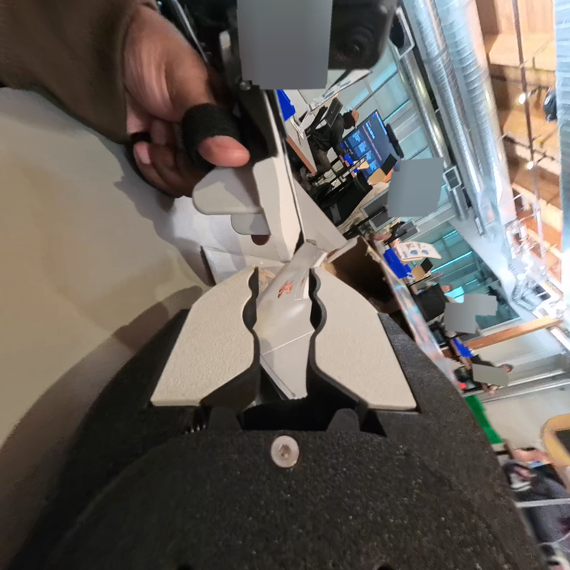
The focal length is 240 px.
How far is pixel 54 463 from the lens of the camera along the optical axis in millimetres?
84

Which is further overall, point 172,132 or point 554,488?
point 554,488

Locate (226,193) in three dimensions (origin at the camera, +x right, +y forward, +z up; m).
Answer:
(-0.035, 0.141, 0.054)

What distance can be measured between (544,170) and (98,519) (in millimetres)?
6399

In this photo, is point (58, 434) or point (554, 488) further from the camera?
point (554, 488)

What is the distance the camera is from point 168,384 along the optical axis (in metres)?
0.066

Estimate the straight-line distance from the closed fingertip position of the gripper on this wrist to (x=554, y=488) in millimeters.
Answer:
3249

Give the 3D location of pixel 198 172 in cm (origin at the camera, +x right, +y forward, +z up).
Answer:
(-6.1, 16.7, 7.8)

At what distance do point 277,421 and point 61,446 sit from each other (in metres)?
0.106

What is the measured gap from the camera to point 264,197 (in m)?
0.131

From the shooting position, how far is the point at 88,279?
4.81 inches

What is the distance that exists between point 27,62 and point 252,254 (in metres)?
0.188

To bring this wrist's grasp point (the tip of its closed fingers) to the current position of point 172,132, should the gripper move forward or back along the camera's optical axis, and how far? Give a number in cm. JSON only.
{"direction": "forward", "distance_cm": 2.0}

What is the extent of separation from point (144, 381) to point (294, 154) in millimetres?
1869

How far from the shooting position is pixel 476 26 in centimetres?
316.1

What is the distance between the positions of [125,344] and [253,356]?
84mm

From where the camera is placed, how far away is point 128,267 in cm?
14.2

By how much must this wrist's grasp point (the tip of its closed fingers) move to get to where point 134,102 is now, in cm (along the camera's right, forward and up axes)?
(-9.9, 1.4, 11.2)

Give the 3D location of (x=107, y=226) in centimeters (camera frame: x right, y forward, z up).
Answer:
(-10.7, 14.5, 3.5)

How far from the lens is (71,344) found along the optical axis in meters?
0.104

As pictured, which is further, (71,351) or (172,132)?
(172,132)

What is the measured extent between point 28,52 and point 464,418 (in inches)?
9.68

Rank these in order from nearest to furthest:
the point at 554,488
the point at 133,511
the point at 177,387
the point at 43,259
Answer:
the point at 133,511 → the point at 177,387 → the point at 43,259 → the point at 554,488

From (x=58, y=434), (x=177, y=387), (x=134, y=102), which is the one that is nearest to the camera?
(x=177, y=387)

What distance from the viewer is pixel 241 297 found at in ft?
0.333

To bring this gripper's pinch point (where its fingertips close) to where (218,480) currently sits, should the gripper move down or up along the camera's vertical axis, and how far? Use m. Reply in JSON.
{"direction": "down", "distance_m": 0.046}

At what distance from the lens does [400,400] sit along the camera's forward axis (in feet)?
0.211
